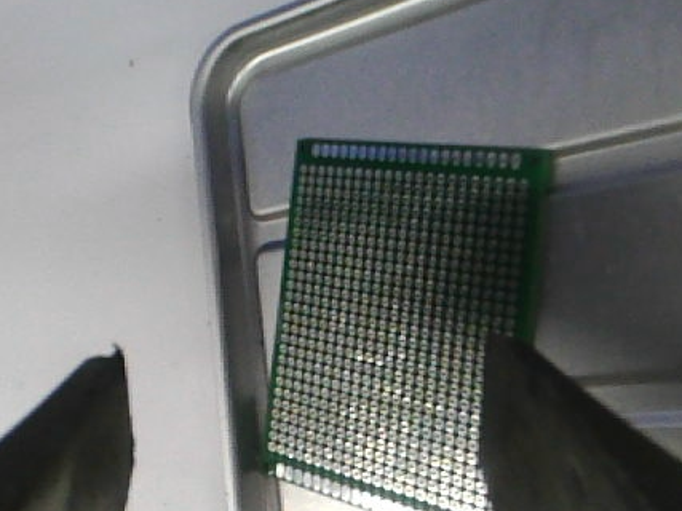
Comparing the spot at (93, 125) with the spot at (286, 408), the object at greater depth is the spot at (93, 125).
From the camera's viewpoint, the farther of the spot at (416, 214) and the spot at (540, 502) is the spot at (416, 214).
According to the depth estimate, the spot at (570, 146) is 16 centimetres from the camera.
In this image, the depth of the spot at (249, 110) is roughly 20 centimetres.
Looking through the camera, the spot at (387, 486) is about 17 centimetres away.
